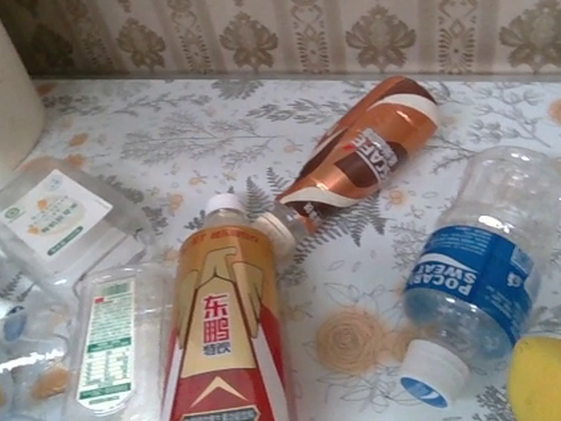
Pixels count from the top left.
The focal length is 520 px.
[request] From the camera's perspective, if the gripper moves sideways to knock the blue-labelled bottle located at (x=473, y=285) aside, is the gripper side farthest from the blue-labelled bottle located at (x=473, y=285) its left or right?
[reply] left
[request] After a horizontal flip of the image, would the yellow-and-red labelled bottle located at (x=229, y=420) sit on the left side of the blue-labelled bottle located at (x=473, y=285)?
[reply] no
